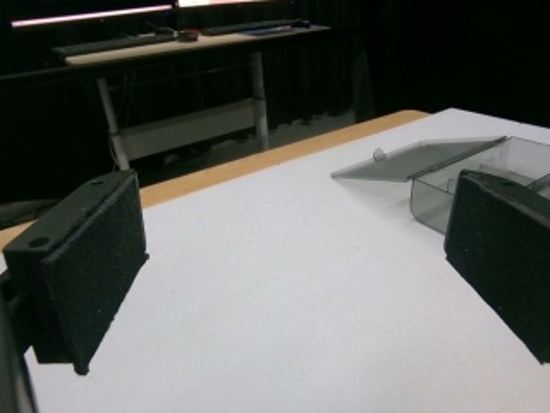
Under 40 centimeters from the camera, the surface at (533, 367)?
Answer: Yep
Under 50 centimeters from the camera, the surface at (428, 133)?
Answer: Nope
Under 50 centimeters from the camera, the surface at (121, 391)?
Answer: Yep
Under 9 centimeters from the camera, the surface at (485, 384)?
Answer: Nope
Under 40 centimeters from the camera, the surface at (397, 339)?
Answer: Yep
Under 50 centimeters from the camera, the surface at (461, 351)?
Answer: Yep
